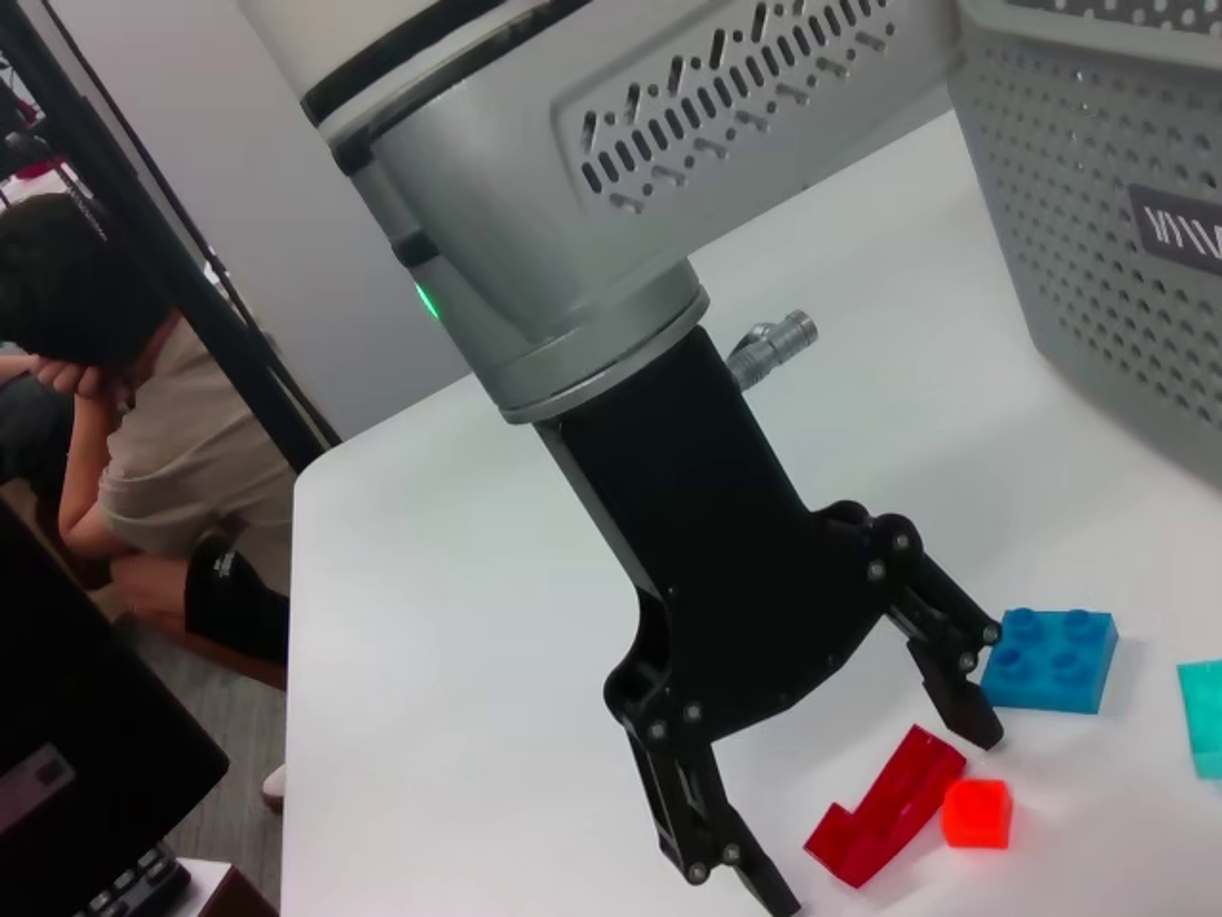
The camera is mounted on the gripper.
How far off is the blue block from whoever took this picture? In mm, please. A rough figure will do. 335
How far away does the small red cube sit from the point where this was shot? In mm, please. A rough figure will do. 310
Tell me the distance from the viewpoint to the seated person. In mm, please. A rough figure will do. 1358
How wide do my fingers need to spread to hold the small red cube? In mm, please. A rough figure will do. 17
